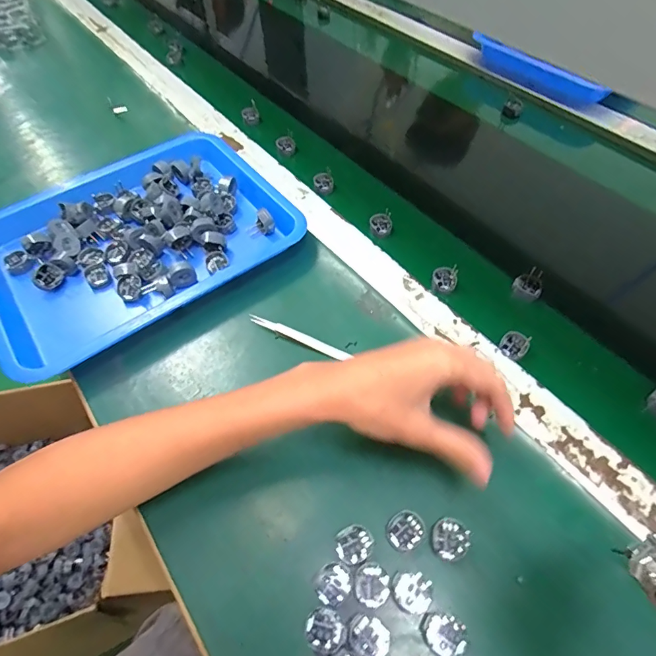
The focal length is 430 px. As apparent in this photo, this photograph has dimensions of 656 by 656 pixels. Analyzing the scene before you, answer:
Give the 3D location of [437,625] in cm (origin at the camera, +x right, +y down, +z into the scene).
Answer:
(7.5, 20.2, 29.4)

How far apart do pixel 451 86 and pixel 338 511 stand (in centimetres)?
128.0

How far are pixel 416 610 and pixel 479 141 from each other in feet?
4.220

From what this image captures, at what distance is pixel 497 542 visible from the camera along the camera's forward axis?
32.5 cm

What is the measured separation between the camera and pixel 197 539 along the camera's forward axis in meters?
0.329

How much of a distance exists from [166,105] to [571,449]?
2.431 feet

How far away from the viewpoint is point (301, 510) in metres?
0.346

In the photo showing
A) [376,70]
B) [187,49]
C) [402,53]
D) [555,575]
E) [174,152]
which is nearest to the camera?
[555,575]

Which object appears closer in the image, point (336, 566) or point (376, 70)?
point (336, 566)

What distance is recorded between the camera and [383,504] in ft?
1.139

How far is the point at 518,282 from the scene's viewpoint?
1.545 ft

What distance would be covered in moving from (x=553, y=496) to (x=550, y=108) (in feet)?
1.880

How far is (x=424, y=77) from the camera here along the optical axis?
1.280 metres

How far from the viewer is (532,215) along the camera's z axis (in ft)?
3.592

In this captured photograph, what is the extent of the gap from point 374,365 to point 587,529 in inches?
8.04

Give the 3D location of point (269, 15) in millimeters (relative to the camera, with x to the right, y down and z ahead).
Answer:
(-159, -850, 1177)

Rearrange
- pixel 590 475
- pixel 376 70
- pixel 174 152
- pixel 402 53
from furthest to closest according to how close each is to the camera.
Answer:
pixel 376 70 → pixel 402 53 → pixel 174 152 → pixel 590 475

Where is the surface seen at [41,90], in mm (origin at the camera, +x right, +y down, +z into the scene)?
(-490, -405, 739)

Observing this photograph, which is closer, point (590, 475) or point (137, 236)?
point (590, 475)

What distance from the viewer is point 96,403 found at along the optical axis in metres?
0.409

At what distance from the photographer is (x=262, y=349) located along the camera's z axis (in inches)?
17.09

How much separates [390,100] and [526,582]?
134.9cm
